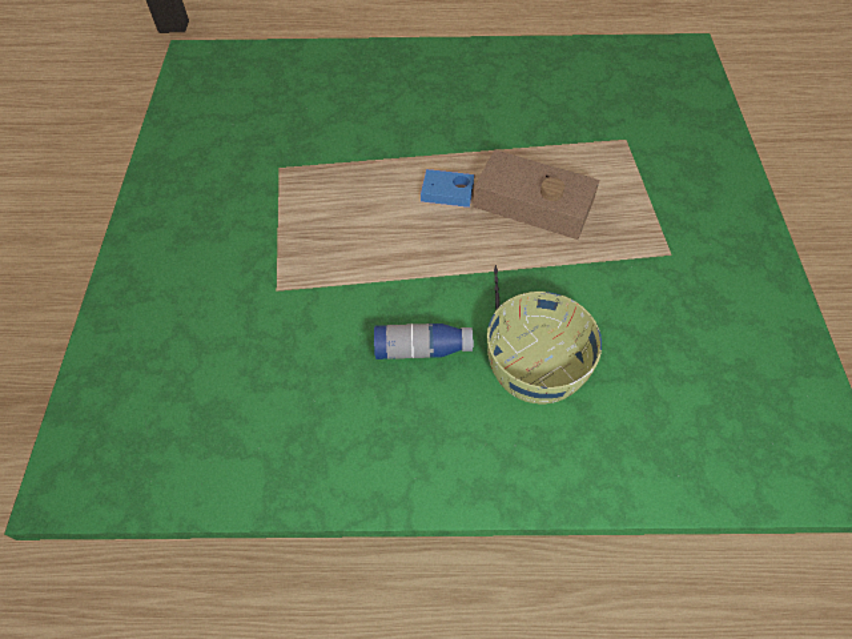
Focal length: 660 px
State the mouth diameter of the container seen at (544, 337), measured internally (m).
Roughly 0.13 meters.
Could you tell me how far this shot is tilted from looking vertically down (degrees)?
Roughly 33°.
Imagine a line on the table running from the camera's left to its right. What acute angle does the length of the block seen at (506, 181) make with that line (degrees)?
Roughly 24°.
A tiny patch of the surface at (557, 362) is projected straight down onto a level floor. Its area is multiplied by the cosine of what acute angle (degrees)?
Roughly 0°.
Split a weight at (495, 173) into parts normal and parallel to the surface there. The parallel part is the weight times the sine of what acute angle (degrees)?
Roughly 0°.
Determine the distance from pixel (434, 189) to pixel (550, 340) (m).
Roughly 0.29 meters.
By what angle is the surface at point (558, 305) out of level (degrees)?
Roughly 85°.
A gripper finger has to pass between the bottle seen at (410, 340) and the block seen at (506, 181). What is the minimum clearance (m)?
Roughly 0.21 meters.
